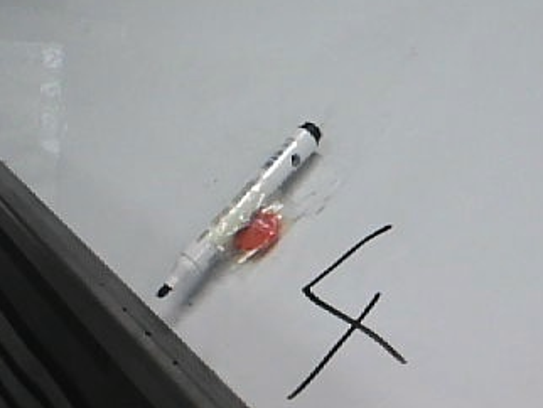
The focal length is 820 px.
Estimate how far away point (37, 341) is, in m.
0.663
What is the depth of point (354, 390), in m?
0.367
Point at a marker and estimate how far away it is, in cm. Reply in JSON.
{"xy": [194, 260], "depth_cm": 44.0}
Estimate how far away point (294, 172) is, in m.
0.476
